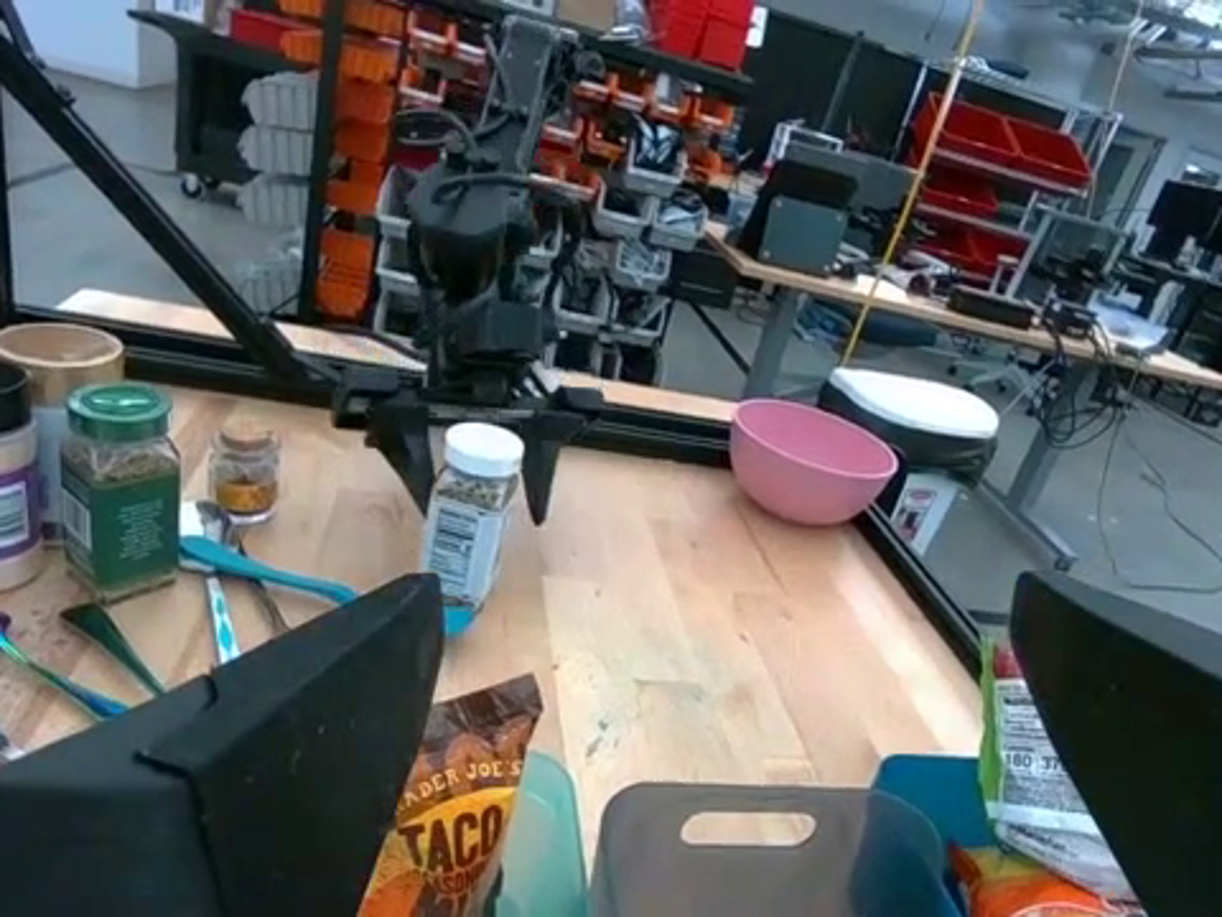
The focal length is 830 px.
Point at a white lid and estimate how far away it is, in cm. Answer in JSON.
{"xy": [479, 444], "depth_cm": 44.6}
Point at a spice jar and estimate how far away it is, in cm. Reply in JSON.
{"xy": [243, 475], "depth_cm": 51.2}
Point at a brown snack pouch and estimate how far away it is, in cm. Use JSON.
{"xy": [434, 874], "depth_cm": 27.0}
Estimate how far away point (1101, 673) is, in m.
0.09
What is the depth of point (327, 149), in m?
2.37
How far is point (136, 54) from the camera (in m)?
4.61
